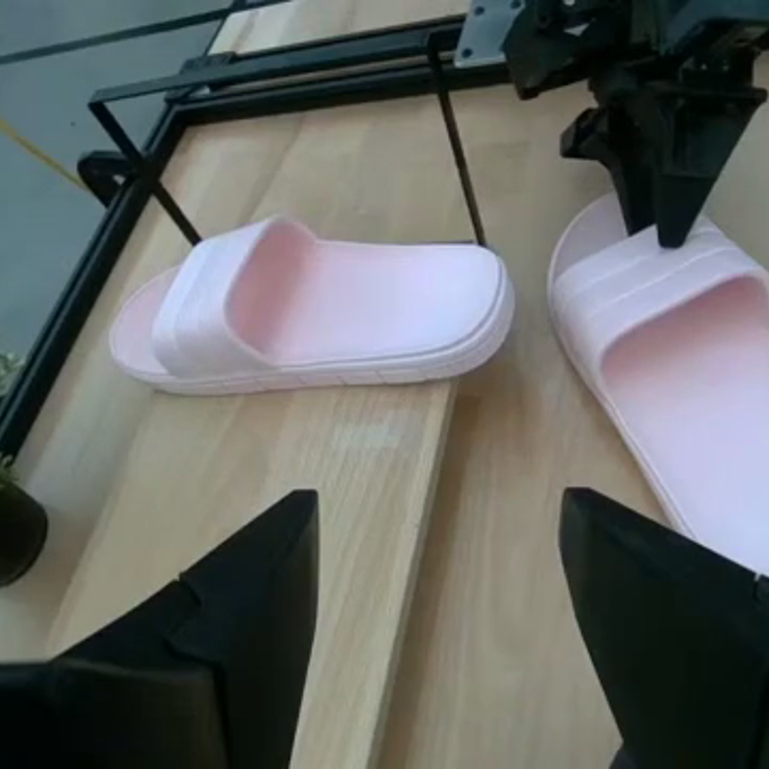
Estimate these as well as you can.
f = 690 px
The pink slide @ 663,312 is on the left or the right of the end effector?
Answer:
right
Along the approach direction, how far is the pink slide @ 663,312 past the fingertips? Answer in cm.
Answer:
23.8 cm
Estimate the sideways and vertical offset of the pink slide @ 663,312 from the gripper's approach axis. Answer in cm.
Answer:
right 13.2 cm; down 2.5 cm
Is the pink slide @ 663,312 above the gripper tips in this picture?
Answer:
yes
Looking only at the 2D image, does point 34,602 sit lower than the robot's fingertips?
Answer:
yes
